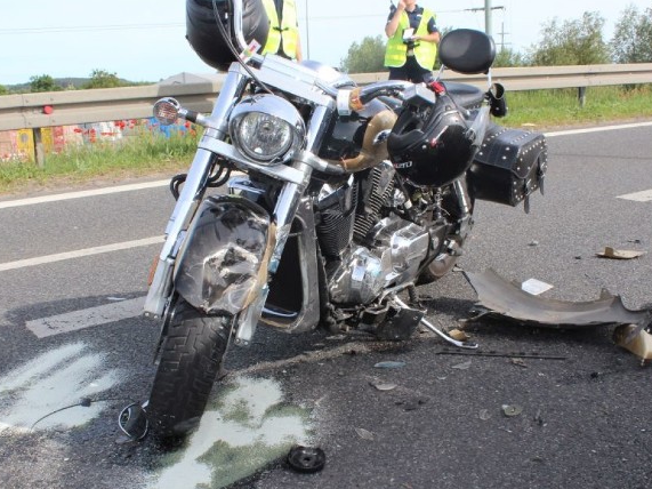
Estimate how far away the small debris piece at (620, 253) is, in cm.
509.0
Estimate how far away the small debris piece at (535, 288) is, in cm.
457.4
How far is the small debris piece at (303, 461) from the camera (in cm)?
277.4
